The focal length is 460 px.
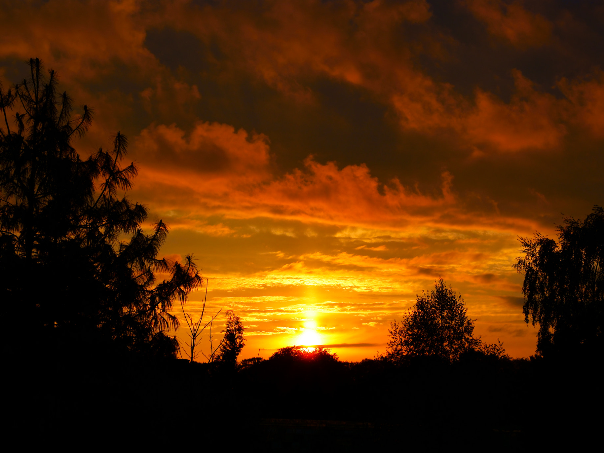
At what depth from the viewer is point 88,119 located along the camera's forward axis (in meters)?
19.9

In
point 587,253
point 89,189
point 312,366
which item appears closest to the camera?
point 89,189

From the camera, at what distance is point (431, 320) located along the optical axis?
46993 millimetres

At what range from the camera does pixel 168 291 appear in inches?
783

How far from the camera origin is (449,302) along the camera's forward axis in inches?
1876

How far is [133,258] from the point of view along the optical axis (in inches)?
748

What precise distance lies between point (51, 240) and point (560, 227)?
3844 centimetres

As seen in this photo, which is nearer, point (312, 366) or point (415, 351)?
point (415, 351)

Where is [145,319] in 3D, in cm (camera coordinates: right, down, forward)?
(-642, 380, 1920)

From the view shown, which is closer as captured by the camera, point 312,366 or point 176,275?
point 176,275

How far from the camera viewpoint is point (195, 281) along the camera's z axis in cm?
2017

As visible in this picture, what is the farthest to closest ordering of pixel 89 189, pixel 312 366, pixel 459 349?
pixel 312 366 → pixel 459 349 → pixel 89 189

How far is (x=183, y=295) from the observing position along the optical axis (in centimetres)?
2017

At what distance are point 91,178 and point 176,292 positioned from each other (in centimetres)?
587

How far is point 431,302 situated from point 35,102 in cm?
4004

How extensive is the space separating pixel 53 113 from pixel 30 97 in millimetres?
1419

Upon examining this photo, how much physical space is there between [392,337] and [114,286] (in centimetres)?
3476

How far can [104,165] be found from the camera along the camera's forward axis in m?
19.8

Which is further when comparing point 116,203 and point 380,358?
point 380,358

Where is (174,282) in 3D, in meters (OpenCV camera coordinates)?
(-5.44, 2.41, 20.03)

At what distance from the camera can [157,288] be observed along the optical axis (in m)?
19.8

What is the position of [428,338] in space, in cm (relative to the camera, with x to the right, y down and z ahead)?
(1266, 1121, 4626)

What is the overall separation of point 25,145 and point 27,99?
2.40 metres
